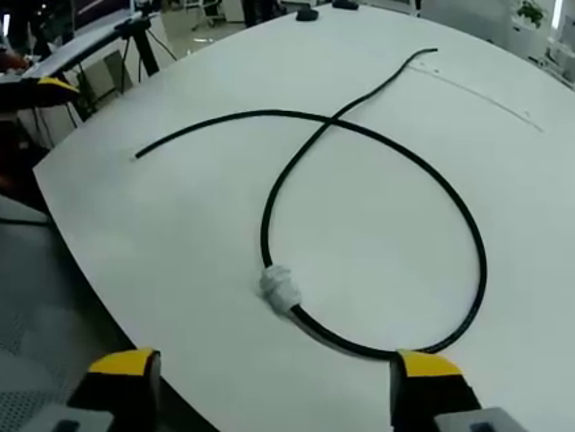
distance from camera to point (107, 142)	35.3 cm
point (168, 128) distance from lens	34.6 cm
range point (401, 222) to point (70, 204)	38.1 cm
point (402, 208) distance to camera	23.5 cm
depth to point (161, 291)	20.3 cm
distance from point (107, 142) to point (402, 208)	40.9 cm
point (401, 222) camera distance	22.6 cm
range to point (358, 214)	23.4 cm
